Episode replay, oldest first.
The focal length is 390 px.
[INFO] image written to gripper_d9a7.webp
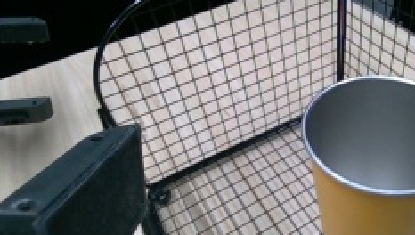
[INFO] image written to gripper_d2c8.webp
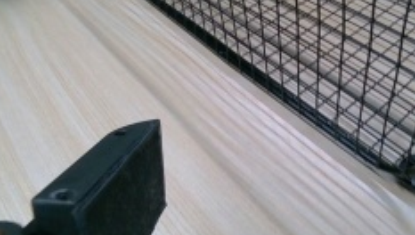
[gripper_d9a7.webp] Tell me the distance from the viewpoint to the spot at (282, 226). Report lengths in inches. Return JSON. {"answer_in": 11.3}
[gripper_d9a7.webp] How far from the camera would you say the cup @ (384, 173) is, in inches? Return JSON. {"answer_in": 9.9}
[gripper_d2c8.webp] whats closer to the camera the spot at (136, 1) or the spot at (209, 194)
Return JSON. {"answer": "spot at (209, 194)"}
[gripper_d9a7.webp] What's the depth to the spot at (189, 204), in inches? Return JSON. {"answer_in": 12.7}
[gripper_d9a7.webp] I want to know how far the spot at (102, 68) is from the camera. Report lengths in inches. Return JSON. {"answer_in": 20.0}
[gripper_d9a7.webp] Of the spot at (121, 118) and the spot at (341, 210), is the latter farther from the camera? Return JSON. {"answer": false}
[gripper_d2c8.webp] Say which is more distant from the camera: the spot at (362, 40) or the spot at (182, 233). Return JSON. {"answer": "spot at (362, 40)"}
